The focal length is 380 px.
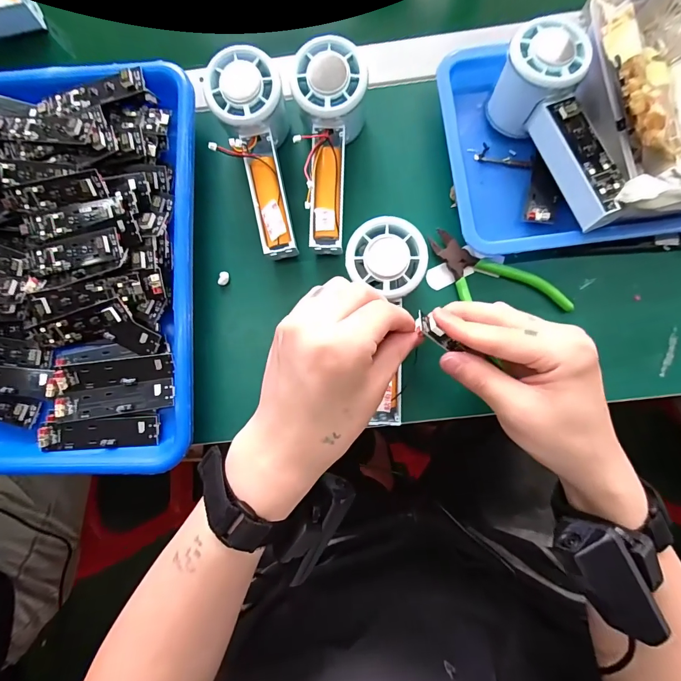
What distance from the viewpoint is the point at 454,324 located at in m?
0.237

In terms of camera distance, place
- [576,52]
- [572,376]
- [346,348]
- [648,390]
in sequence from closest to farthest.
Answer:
[346,348], [572,376], [576,52], [648,390]

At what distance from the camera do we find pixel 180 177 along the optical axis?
1.012ft

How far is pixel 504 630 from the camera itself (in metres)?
0.309

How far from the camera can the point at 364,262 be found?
271 millimetres

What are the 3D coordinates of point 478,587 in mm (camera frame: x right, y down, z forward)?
(119, 212, 326)

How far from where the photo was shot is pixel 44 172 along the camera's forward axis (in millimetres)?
307

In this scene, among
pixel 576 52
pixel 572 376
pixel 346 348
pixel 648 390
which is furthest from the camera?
pixel 648 390

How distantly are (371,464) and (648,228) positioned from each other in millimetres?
581

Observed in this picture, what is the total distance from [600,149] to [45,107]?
44.2cm

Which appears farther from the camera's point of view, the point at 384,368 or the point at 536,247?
the point at 536,247

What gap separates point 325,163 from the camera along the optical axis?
30.6 centimetres

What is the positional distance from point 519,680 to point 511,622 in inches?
1.39

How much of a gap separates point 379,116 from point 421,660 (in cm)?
45.1

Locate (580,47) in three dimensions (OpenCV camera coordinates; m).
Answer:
(0.171, -0.208, 0.270)

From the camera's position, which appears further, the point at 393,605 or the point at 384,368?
the point at 393,605

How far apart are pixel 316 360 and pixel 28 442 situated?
0.960 ft

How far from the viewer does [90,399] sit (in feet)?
1.027

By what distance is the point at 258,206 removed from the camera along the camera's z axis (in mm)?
307

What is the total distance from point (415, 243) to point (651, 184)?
0.154 meters

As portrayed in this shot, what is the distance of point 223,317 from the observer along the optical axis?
1.103ft

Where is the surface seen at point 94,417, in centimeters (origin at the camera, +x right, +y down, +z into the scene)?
(-20.2, 6.3, 31.1)

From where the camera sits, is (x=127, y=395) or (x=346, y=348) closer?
(x=346, y=348)
